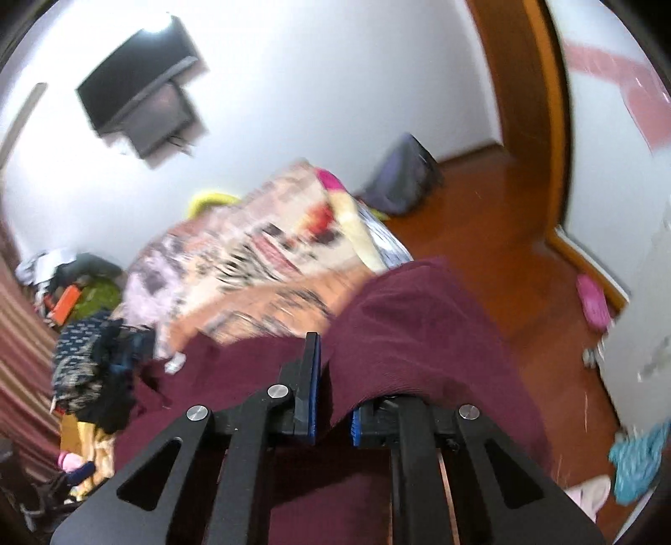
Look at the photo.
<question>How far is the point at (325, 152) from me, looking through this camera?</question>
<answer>Roughly 55.2 inches from the viewpoint.</answer>
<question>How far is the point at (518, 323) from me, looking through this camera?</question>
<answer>Roughly 27.4 inches from the viewpoint.</answer>
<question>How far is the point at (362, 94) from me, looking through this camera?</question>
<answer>Roughly 47.6 inches from the viewpoint.</answer>
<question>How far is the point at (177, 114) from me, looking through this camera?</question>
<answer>Roughly 38.1 inches from the viewpoint.</answer>
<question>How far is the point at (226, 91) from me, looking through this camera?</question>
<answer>Roughly 40.4 inches from the viewpoint.</answer>
